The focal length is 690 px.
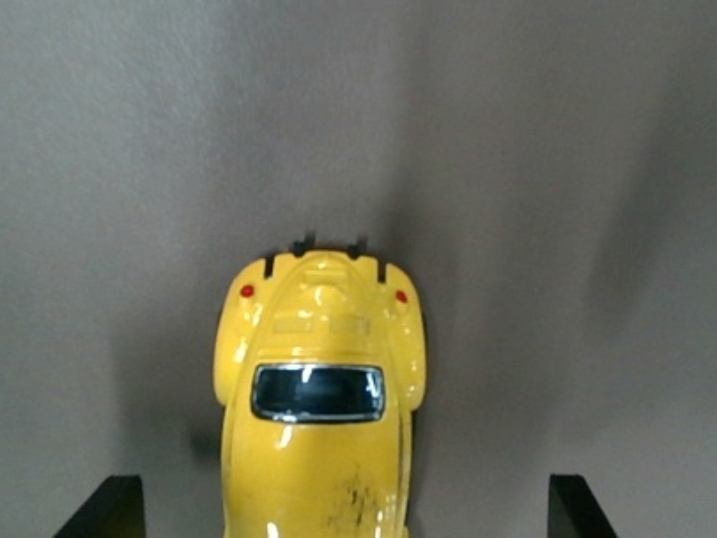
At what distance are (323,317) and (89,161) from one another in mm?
60

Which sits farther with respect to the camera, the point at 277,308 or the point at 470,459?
the point at 470,459

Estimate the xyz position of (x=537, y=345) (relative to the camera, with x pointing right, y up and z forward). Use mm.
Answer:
(42, -18, 162)

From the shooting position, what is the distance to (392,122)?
14.3 centimetres

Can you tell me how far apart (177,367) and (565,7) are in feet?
0.383

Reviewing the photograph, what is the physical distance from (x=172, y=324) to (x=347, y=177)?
0.053 metres

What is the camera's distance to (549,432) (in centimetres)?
17.0

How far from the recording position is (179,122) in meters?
0.143

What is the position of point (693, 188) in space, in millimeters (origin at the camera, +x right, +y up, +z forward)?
(74, 18, 148)

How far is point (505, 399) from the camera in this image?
0.167 metres

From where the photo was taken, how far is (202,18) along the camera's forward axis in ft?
0.444

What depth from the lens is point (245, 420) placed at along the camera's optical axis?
0.135 metres

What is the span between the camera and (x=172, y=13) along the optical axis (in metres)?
0.135

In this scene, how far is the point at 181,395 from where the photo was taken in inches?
6.56

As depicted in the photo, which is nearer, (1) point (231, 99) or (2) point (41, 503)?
(1) point (231, 99)

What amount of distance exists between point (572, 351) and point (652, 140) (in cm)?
5.2

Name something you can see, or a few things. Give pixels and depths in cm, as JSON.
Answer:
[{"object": "brown tabletop", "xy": [616, 62], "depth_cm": 13.8}]
